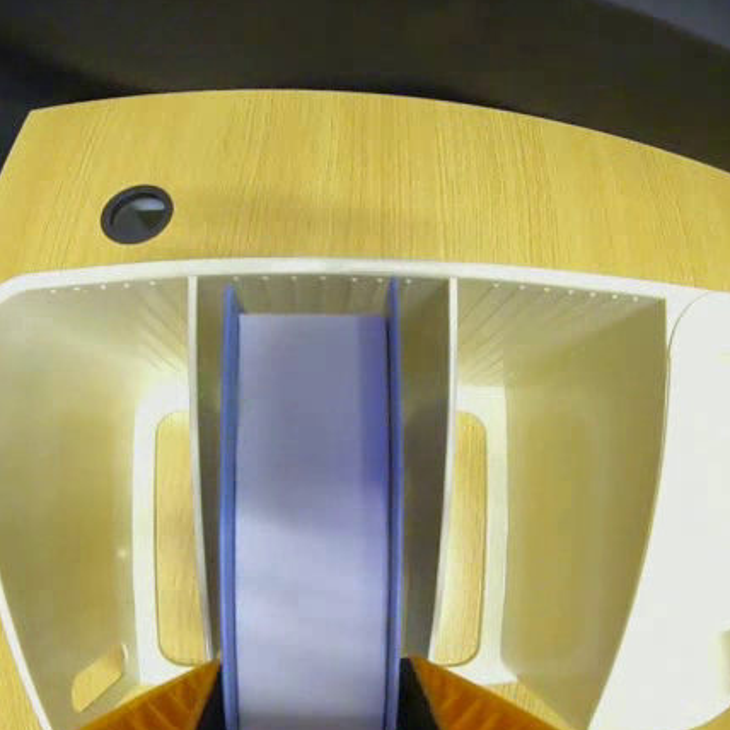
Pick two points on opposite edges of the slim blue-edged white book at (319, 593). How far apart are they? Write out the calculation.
True size: about 4.5 cm
Endpoints: (217, 593), (399, 593)
Size in the image = 399 - 217 = 182 px
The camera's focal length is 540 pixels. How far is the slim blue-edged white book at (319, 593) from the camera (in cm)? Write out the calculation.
Depth = focal length * true size / size in the image = 540 * 4.5 / 182 = 13.4 cm
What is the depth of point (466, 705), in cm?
11.6
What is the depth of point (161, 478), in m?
0.323
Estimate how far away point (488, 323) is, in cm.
20.1
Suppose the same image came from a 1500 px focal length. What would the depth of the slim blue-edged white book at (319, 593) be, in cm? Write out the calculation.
Depth = focal length * true size / size in the image = 1500 * 4.5 / 182 = 37.1 cm
